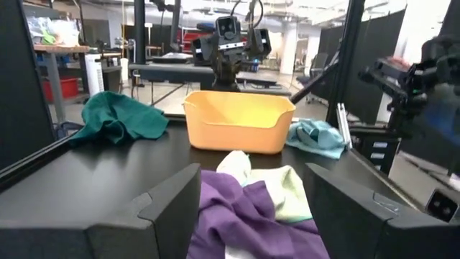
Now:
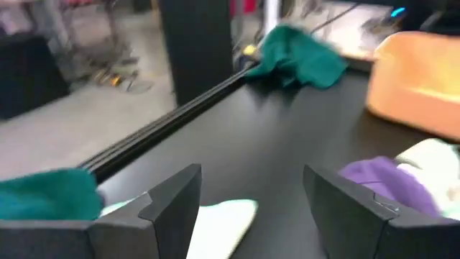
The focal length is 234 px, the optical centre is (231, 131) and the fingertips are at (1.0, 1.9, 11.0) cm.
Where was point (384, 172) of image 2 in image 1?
[211, 177]
